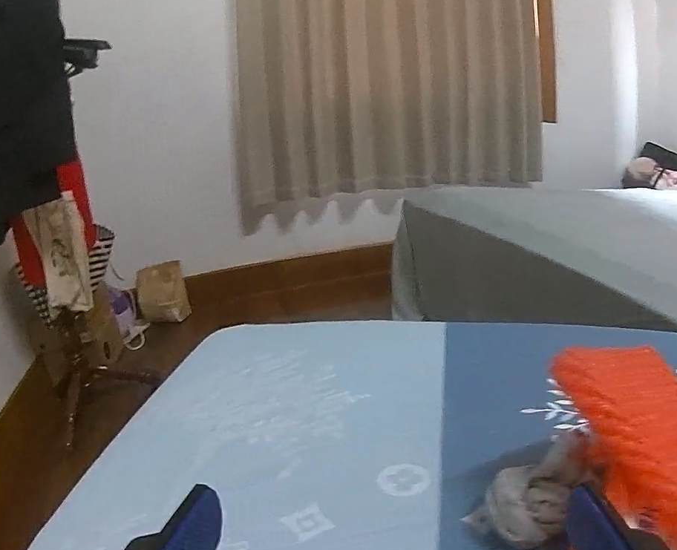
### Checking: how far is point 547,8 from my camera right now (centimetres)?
207.5 centimetres.

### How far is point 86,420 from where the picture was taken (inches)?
48.9 inches.

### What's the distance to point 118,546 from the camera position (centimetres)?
22.4 centimetres.

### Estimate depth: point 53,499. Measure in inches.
36.3 inches.

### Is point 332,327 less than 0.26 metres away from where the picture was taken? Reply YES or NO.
NO.

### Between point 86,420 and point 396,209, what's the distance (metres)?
1.635 metres.

